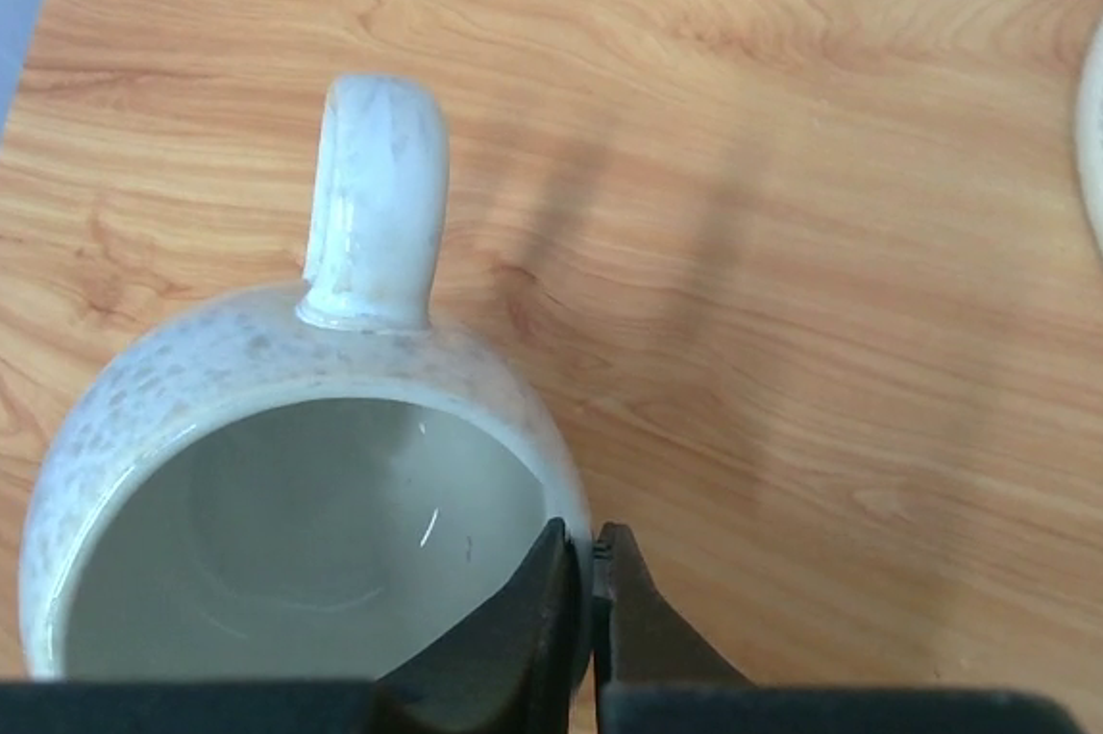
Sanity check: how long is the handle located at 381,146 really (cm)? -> 3.9cm
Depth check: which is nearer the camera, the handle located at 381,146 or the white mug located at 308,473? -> The handle
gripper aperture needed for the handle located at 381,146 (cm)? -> 1.9cm
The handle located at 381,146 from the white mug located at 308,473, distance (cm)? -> 7.7cm
